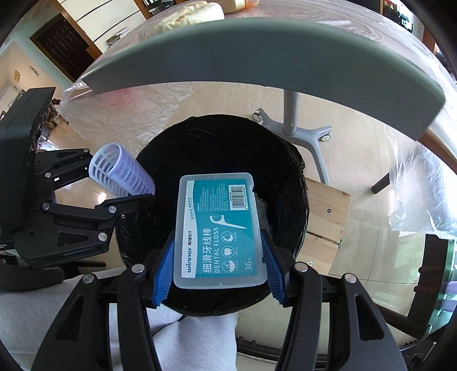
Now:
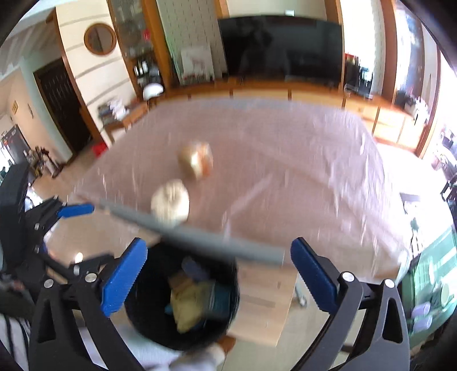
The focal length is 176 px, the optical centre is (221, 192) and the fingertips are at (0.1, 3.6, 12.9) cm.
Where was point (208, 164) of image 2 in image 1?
[253, 1]
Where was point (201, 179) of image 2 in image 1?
[243, 9]
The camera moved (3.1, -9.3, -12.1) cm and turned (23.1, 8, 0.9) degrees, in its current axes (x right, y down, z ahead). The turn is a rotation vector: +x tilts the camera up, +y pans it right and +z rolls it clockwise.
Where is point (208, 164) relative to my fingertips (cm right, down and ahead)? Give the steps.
Same point in image 1: (253, 1)
Lens distortion: too large to triangulate
Estimated depth ~ 27.4 cm
Right of the camera = (x - centre x) * depth / focal length = (208 - 221) * 27.4 / 176 = -2.0 cm
Down from the camera = (y - centre y) * depth / focal length = (164 - 192) * 27.4 / 176 = -4.4 cm
From the fingertips = (right, down, depth) - fingertips = (-2.0, -4.4, 27.4) - (0.1, 3.6, 12.9) = (-2.1, -8.0, 14.5) cm
Would the fingertips close on that exact spot? no
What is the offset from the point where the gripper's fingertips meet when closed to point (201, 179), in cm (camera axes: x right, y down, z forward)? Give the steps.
Same point in image 1: (243, 9)
Lens distortion: too large to triangulate
Estimated depth ~ 26.7 cm
Right of the camera ~ -2.9 cm
Down from the camera ~ -2.1 cm
From the fingertips = (right, down, depth) - fingertips = (-2.9, -2.1, 26.7) - (0.1, 3.6, 12.9) = (-3.0, -5.7, 13.8) cm
Would the fingertips close on that exact spot? no
